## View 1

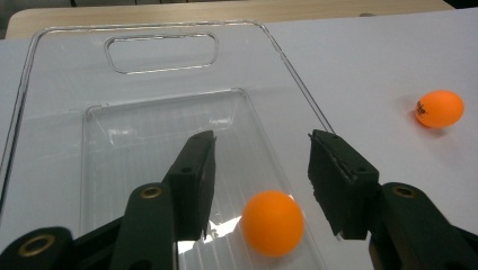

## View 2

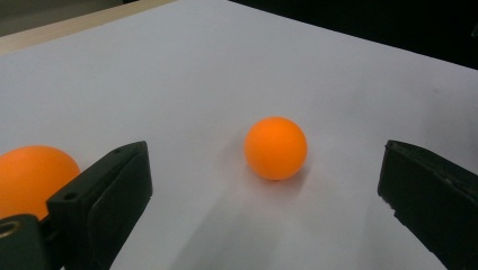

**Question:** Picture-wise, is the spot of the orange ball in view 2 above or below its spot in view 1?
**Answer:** Above.

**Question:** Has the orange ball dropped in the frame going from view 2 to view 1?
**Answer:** Yes.

